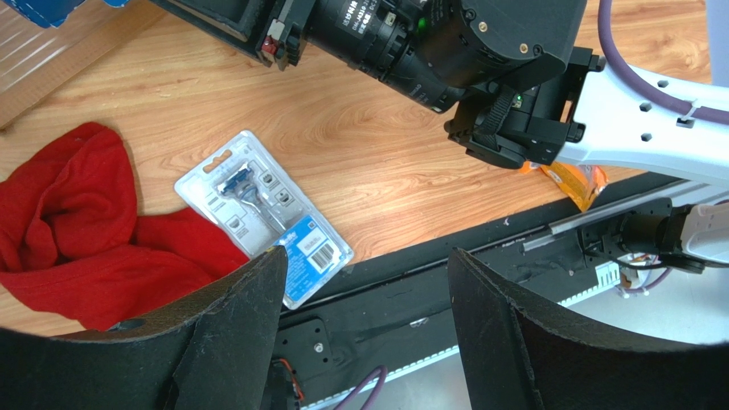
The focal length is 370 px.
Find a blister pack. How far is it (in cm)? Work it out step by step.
Position in the image: (239, 189)
Edge pixels: (209, 156), (323, 284)
Span in pixels = sqrt((323 - 209)^2 + (284 - 156)^2) = 171 px
Real span: about 19.4 cm
Distance = focal length * real span / span in pixels = 370 * 19.4 / 171 = 42.0 cm
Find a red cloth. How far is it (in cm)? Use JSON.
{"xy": [99, 263], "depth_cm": 33.6}
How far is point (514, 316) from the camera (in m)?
0.082
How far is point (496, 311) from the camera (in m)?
0.092
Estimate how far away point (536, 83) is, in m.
0.199
